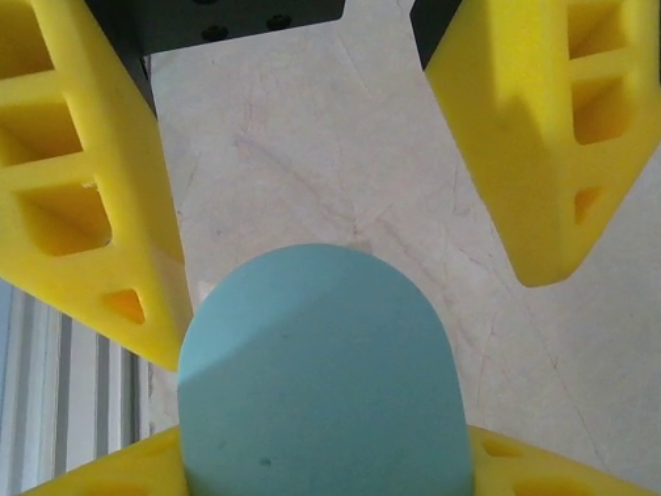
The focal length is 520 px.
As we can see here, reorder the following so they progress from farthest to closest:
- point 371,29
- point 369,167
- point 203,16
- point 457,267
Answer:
point 371,29
point 369,167
point 457,267
point 203,16

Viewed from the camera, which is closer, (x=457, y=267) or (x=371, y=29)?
(x=457, y=267)

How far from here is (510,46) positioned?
3.30 inches

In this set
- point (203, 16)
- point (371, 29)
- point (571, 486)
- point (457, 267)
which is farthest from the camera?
point (371, 29)

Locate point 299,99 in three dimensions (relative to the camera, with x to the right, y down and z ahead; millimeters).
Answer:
(-24, -114, 398)

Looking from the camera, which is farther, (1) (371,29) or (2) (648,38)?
(1) (371,29)

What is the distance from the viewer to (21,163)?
0.239 feet

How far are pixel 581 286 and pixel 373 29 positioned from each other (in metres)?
0.249

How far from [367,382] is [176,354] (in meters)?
0.031

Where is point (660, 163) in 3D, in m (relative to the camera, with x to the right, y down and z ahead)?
(0.212, -0.054, 0.331)

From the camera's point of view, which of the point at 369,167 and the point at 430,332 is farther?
the point at 369,167

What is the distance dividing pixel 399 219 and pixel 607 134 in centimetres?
26.5

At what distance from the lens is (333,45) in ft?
1.350

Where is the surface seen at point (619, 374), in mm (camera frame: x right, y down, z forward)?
(165, 72, 291)

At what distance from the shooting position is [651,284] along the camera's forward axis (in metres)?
0.306

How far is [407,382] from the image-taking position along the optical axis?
0.070 m

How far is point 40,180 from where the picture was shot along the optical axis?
0.068m

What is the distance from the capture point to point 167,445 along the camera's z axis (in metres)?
0.079

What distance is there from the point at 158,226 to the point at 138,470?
1.44 inches

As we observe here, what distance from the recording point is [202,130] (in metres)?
0.404

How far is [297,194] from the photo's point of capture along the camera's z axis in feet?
1.210

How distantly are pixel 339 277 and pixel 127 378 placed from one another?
311mm
